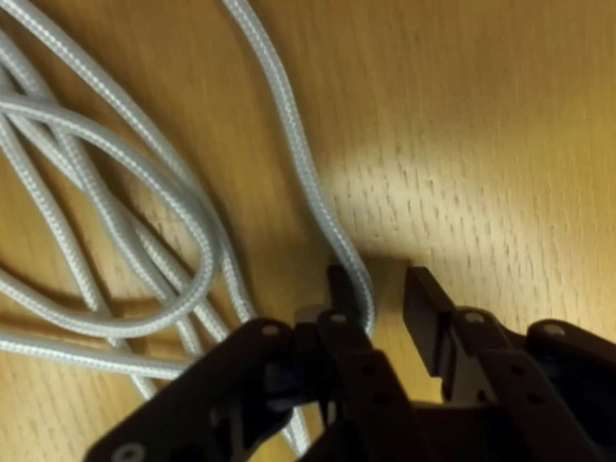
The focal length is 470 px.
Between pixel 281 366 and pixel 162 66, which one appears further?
pixel 162 66

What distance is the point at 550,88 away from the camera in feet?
0.55

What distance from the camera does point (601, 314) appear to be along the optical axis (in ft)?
0.62

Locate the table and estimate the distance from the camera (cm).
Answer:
(525, 160), 17.1 cm

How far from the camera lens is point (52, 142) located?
0.490ft

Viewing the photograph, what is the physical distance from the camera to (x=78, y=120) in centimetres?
14.1

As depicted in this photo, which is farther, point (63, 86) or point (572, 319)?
point (572, 319)

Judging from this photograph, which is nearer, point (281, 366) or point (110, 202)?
point (281, 366)

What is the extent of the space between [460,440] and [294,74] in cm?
12.0

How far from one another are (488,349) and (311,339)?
0.04 meters

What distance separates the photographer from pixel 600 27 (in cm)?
16.4

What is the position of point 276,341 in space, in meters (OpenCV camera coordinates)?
(-0.008, 0.027, 0.114)

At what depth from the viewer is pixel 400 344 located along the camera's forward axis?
18.3 cm

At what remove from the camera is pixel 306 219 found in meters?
0.17

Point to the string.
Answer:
(139,165)

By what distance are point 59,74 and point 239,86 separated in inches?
2.27

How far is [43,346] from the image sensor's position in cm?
16.1

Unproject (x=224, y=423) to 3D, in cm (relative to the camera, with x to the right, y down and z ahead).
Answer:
(-1.7, 3.9, 9.4)

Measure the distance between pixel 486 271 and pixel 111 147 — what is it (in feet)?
0.45
